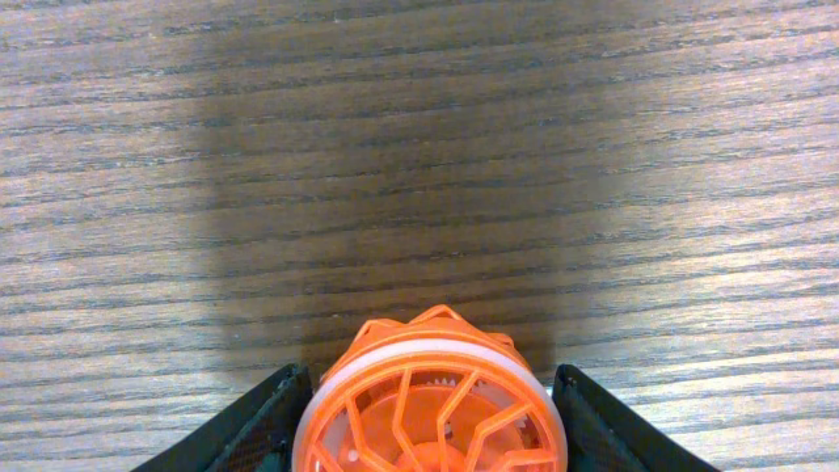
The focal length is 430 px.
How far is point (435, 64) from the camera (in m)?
0.087
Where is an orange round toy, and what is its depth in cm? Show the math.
Position in the image: (433, 401)
Endpoints: (319, 388), (543, 388)
Size in the image = 543 - 319 = 224 px
Real size ≈ 4.0 cm
Depth = focal length * real size / size in the image = 430 * 4.0 / 224 = 7.7 cm
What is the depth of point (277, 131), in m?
0.089
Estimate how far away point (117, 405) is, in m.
0.101
